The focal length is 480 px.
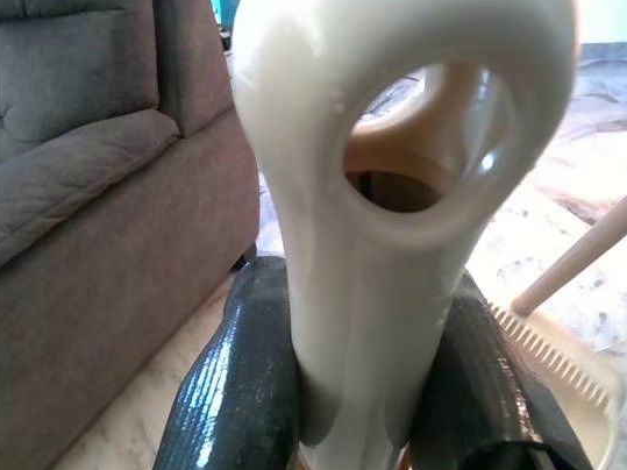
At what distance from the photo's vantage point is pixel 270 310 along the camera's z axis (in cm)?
7.2

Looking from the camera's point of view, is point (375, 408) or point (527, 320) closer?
point (375, 408)

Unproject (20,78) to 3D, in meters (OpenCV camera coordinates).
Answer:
(-0.577, -0.308, 0.940)

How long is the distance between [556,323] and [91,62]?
869 millimetres

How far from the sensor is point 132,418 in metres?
1.019

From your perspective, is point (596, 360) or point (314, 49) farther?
point (596, 360)

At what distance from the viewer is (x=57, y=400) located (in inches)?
32.21

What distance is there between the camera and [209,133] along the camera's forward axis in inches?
41.35

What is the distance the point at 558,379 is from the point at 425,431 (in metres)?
0.419

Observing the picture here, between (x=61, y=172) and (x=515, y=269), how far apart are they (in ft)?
3.461

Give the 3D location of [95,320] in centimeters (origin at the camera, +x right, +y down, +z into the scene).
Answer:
(-39.7, 15.6, 85.8)

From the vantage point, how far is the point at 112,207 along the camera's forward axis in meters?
0.859

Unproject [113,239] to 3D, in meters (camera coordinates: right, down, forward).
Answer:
(-0.365, 0.008, 0.863)

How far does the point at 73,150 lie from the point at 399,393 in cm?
89.9

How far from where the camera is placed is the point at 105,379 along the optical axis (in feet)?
2.979

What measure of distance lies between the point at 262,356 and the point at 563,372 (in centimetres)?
43.8

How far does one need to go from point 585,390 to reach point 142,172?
79.4 cm

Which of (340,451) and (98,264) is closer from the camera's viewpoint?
(340,451)

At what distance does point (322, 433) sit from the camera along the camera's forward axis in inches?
2.89

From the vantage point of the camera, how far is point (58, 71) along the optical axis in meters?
0.892

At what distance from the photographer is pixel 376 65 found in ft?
0.186

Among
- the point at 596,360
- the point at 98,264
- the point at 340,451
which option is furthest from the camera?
the point at 98,264

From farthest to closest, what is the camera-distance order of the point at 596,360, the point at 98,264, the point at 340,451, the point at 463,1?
the point at 98,264 → the point at 596,360 → the point at 340,451 → the point at 463,1
